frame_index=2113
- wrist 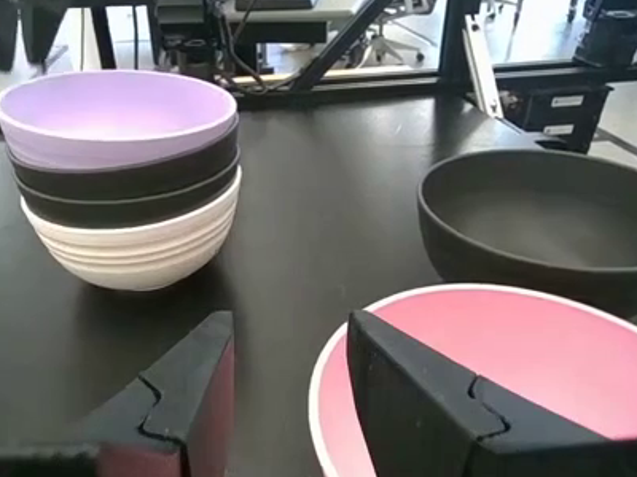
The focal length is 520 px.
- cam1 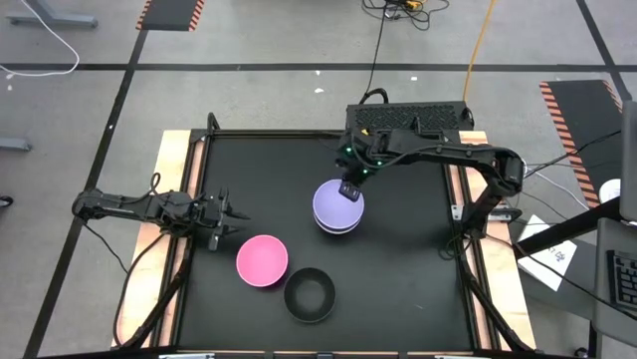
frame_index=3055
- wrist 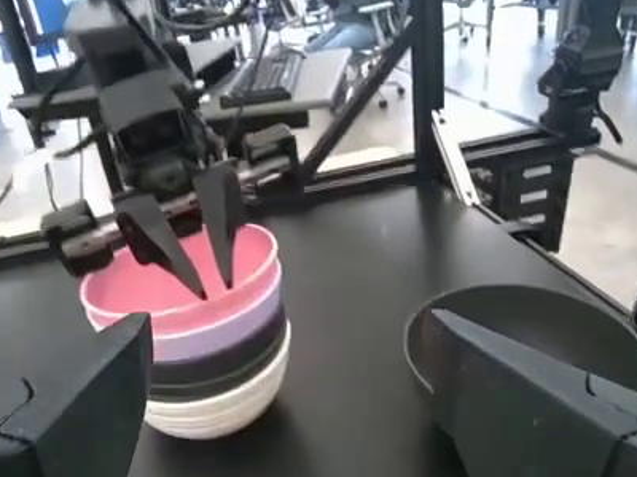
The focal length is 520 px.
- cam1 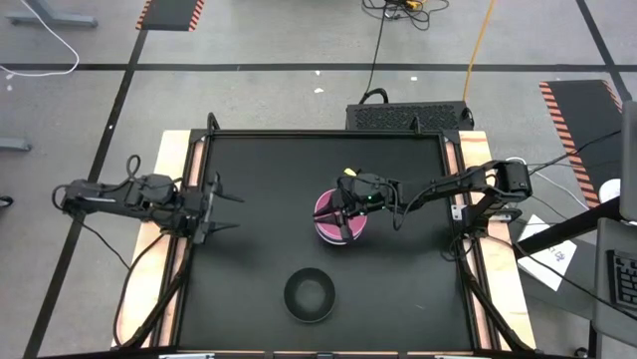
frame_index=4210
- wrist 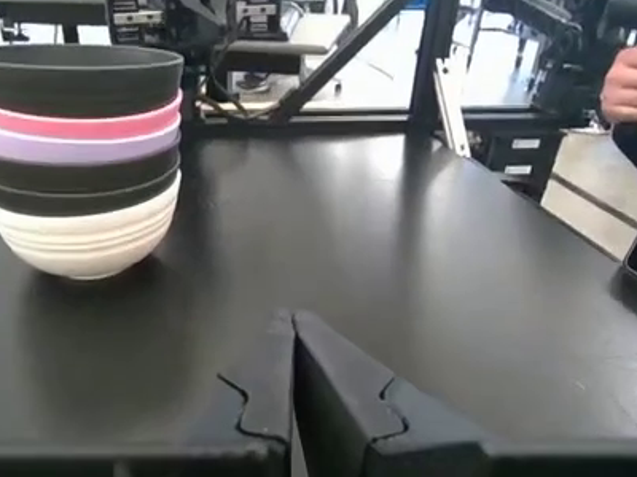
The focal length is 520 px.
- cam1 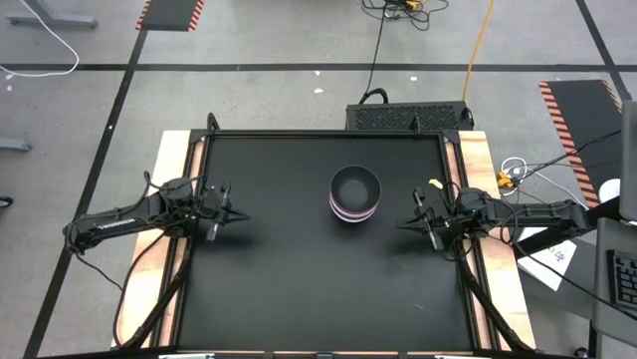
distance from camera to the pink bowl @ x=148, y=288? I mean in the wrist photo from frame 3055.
~0.420 m
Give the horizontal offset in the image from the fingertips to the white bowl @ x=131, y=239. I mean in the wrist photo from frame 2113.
0.076 m left
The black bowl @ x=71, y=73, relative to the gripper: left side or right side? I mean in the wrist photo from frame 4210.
Left
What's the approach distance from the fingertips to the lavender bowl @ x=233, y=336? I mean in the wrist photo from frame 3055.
~0.202 m
